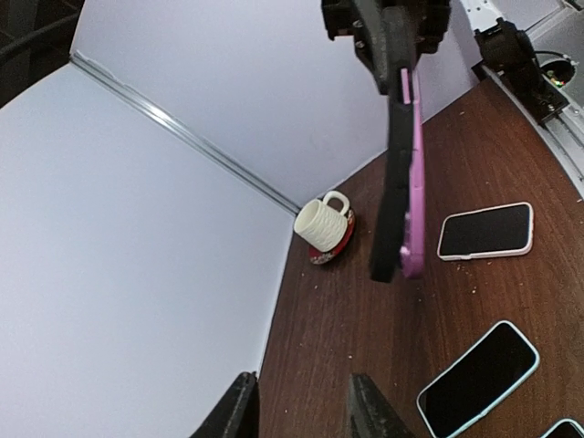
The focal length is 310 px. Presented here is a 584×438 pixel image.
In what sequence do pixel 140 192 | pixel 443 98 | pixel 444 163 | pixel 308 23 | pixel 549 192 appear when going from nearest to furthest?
1. pixel 549 192
2. pixel 444 163
3. pixel 308 23
4. pixel 443 98
5. pixel 140 192

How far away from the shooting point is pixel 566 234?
279mm

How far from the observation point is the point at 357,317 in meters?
0.52

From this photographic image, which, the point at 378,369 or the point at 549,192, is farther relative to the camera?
the point at 378,369

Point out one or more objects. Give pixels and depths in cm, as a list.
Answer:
- black phone (487,230): 37.9 cm

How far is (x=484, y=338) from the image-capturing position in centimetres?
30.0

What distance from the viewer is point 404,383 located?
368mm

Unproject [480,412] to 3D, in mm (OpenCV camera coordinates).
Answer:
(194, 199, 252)

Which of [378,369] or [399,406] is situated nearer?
[399,406]

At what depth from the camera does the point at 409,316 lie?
430 mm

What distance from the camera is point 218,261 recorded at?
78.7cm

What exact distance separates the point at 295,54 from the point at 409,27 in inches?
24.95

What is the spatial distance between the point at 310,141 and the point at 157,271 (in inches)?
21.36

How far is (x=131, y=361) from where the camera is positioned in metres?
0.53

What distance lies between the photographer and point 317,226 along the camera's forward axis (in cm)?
66.5

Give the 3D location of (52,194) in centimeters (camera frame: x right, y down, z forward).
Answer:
(-58.9, -8.0, 56.4)

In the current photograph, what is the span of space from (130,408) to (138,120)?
0.79 m

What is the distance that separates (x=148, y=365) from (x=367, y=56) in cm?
66.0
